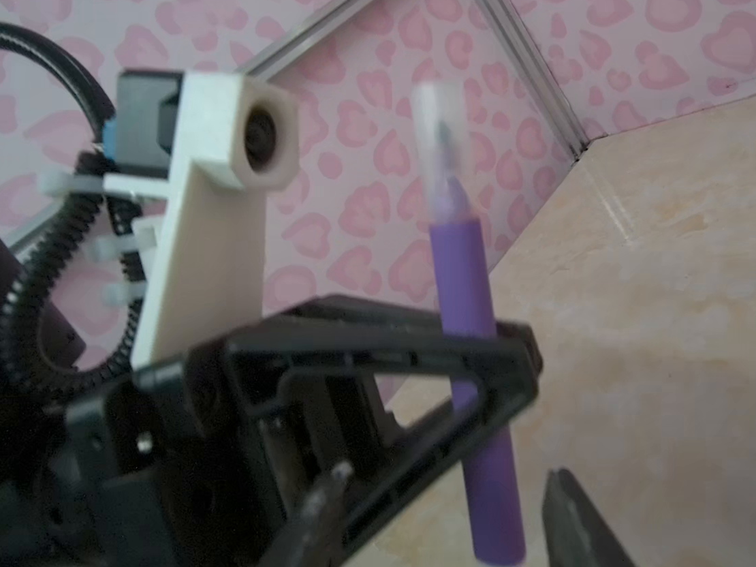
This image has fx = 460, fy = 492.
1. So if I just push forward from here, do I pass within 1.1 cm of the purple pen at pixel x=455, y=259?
nope
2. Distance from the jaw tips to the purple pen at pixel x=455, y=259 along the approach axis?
Still 4.9 cm.
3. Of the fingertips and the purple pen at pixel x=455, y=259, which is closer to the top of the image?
The purple pen at pixel x=455, y=259 is nearer the top of the image than the fingertips.
